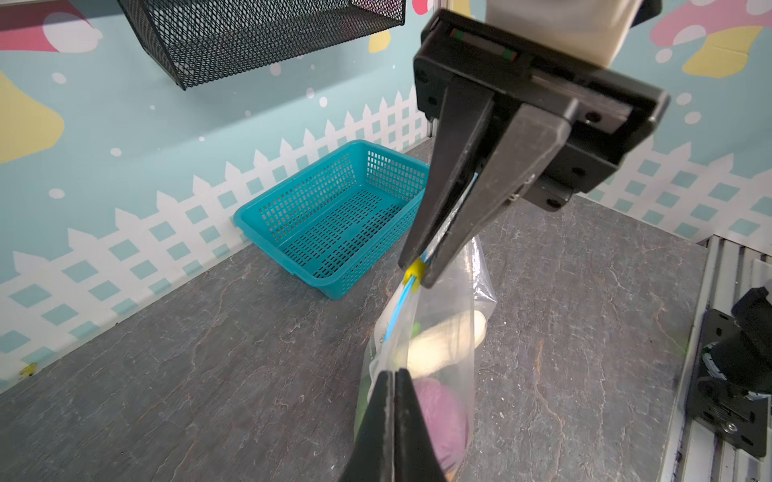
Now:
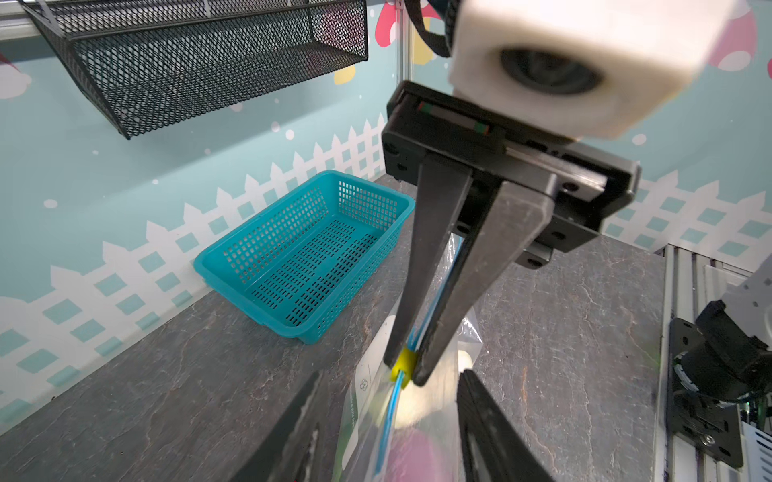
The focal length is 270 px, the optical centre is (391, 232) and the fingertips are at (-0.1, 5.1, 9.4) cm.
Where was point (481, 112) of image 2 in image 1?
[511, 39]
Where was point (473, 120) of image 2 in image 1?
[502, 46]
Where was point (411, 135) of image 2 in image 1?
[440, 60]
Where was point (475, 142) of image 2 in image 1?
[501, 67]
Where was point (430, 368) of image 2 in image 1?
[437, 271]
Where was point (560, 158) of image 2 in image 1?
[586, 87]
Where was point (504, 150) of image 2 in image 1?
[529, 77]
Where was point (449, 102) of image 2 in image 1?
[481, 29]
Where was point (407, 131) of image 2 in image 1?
[437, 56]
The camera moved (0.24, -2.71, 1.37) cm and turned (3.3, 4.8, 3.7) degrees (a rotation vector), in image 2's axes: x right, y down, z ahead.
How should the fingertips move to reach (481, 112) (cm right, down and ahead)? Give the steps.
Same point in image 1: (511, 39)
Lens distortion: small, but non-square pixels can throw off triangulation
Depth by eye ~ 10.7 cm
Right of the camera ~ 3.6 cm
Down from the camera ~ -4.4 cm
Offset = (right, down, depth) - fingertips = (3.6, -4.4, 10.7) - (-0.1, 5.1, 9.4) = (3.7, -9.5, 1.3) cm
Between the fingers? no
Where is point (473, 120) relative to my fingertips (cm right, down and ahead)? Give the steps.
Same point in image 1: (502, 46)
Lens distortion: small, but non-square pixels can throw off triangulation
Depth by eye ~ 10.8 cm
Right of the camera ~ 3.3 cm
Down from the camera ~ -4.2 cm
Offset = (right, down, depth) - fingertips = (3.3, -4.2, 10.8) - (-0.1, 5.1, 9.4) = (3.4, -9.3, 1.4) cm
Between the fingers? no
